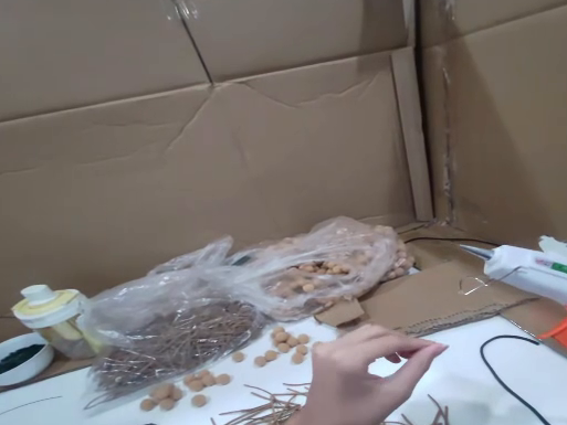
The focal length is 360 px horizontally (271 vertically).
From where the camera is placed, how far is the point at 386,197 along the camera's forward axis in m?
0.773

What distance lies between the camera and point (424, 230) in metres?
0.782

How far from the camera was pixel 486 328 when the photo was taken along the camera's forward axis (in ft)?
1.360

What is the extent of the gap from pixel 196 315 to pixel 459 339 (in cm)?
37.8

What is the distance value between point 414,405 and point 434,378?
0.049 meters

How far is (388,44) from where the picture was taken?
26.05 inches

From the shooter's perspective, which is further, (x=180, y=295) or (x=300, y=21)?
(x=300, y=21)

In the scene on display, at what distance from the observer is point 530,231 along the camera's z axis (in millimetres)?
556

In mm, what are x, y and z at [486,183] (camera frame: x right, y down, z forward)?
(362, -68, 611)

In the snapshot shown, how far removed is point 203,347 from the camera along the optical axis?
1.644ft

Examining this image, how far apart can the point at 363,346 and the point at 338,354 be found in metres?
0.017

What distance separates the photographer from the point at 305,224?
0.742 metres

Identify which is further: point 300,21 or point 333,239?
point 300,21

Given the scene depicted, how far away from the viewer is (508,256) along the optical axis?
211 millimetres

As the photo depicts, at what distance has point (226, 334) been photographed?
50.8 centimetres

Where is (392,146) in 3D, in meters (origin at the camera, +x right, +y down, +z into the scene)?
(0.225, -0.174, 0.738)

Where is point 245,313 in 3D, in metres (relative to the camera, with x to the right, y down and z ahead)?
(-0.060, 0.218, 0.559)

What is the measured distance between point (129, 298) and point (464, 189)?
64.0 centimetres

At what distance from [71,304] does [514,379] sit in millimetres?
618

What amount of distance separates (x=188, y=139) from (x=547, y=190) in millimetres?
571
